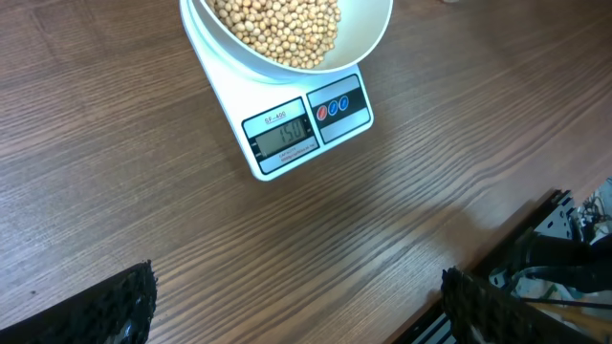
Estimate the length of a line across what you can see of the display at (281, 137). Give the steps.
Actual span: about 5.0 cm
Edges: (259, 148), (304, 127)
Span in the image = sqrt((304 - 259)^2 + (148 - 127)^2) = 50 px
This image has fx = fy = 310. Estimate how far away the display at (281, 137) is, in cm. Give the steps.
Depth = focal length * actual span / span in the image = 310 * 5.0 / 50 = 31.0 cm
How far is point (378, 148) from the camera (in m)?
0.37
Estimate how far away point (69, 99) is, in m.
0.24
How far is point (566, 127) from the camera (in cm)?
54.2
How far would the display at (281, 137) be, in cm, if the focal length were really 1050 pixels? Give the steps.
Depth = focal length * actual span / span in the image = 1050 * 5.0 / 50 = 105.0 cm
